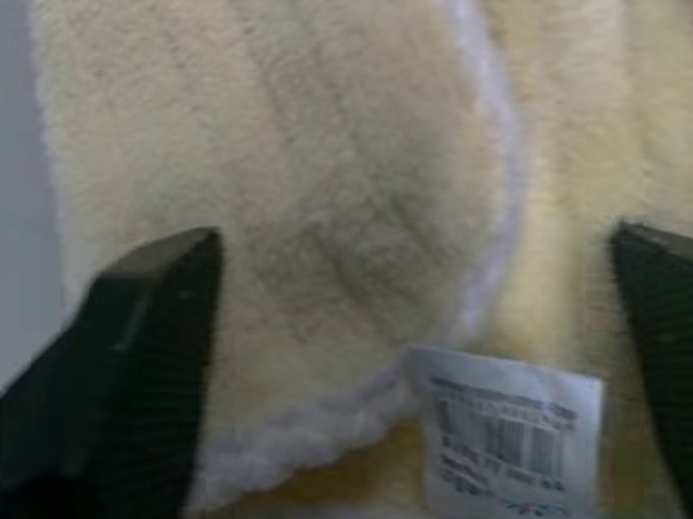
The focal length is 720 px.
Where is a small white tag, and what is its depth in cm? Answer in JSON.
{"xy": [511, 427], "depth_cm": 9.2}
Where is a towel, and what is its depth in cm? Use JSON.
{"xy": [402, 17], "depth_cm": 9.9}
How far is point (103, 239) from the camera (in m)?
0.113
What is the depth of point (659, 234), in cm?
9.3
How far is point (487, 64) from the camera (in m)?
0.099
